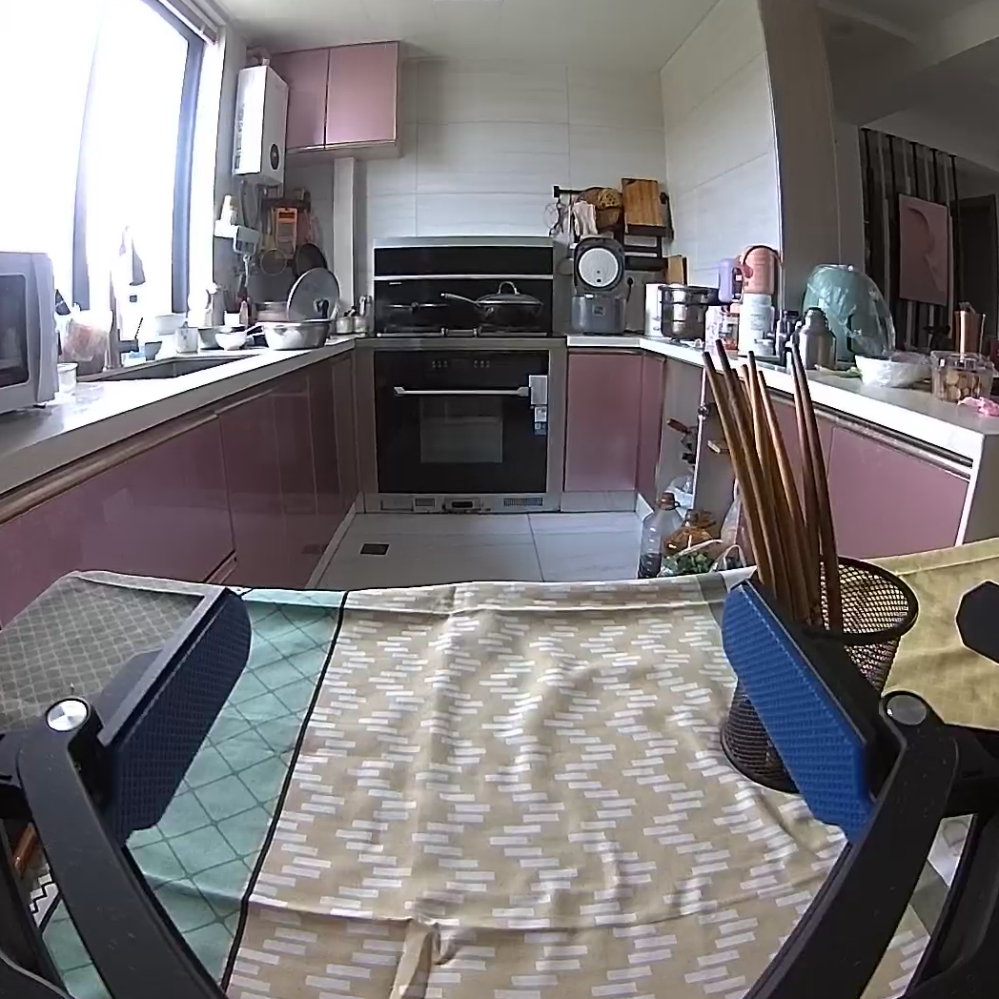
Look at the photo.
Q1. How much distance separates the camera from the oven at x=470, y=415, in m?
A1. 2.562 m

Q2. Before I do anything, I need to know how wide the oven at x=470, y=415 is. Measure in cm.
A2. 81.4 cm

